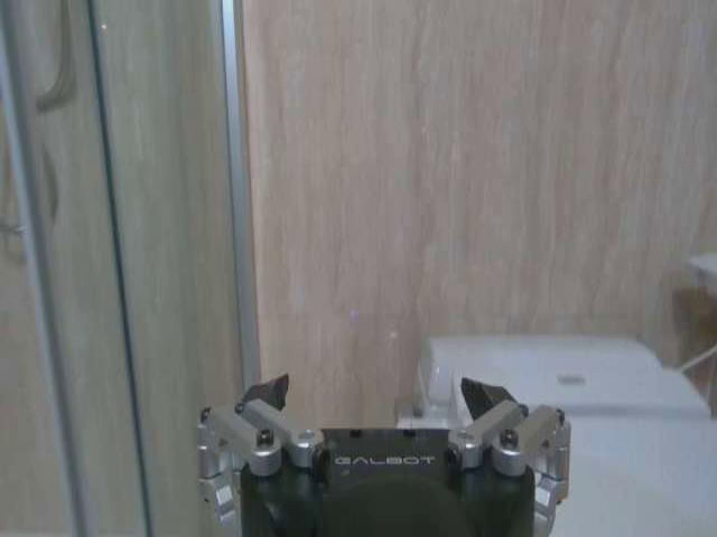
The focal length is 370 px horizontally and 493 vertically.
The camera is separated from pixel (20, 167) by 34.1 centimeters.
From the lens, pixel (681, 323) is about 82.8 centimeters away.
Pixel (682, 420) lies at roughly 53.3 centimeters from the camera.
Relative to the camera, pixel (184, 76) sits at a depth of 59.5 centimeters.
